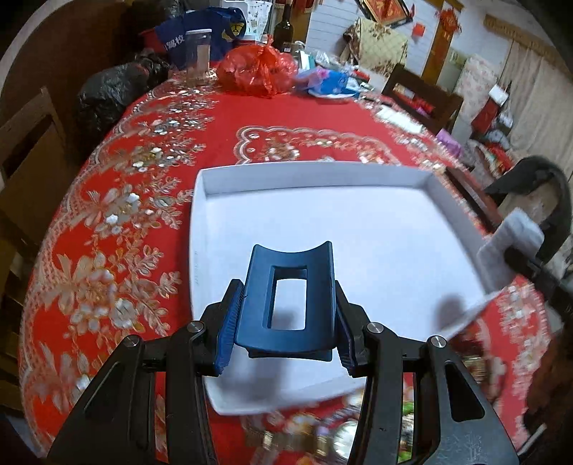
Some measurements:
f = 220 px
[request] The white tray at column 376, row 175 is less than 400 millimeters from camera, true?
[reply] yes
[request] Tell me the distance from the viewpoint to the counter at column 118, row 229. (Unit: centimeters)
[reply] 18.6 centimeters
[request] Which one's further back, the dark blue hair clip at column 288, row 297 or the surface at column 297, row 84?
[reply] the surface at column 297, row 84
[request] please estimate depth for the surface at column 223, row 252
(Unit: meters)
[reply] 0.188 meters
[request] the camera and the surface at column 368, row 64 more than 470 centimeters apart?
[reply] no
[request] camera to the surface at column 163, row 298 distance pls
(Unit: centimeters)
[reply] 15.5 centimeters
